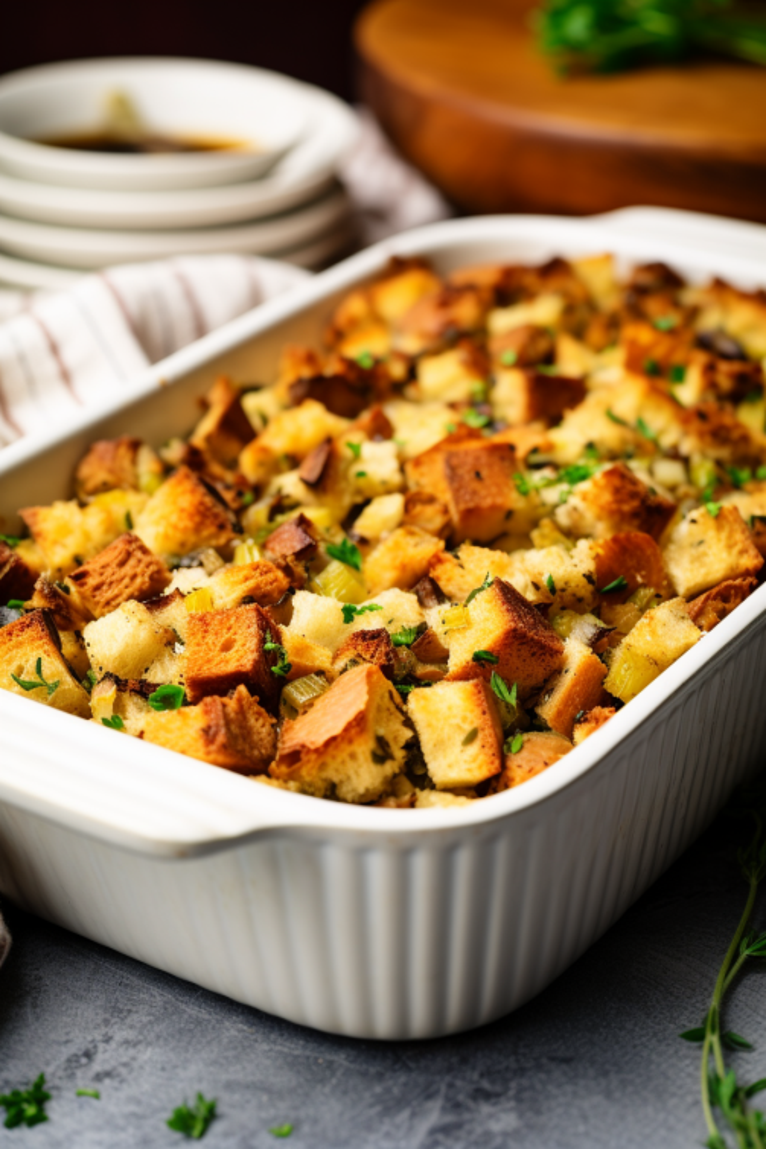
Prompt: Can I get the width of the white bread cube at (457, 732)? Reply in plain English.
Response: 2.5 cm, roughly.

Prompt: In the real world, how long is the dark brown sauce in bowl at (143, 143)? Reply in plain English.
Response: About 9.2 cm, I think.

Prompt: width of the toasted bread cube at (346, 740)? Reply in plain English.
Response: Just about 2.5 cm.

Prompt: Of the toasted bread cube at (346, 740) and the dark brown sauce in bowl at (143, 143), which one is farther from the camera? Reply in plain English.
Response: the dark brown sauce in bowl

